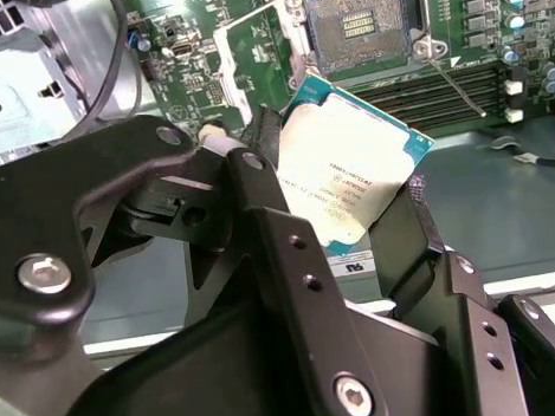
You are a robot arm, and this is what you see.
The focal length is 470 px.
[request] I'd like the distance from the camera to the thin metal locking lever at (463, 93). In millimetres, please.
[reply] ~302 mm
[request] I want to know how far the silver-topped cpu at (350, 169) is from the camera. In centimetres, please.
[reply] ~14.6 cm
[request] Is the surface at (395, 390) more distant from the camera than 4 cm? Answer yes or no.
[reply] Yes
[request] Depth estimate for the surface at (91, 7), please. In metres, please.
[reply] ~0.302 m
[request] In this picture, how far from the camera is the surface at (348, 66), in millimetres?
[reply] ~296 mm
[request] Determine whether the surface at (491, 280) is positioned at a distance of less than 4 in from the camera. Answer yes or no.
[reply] No
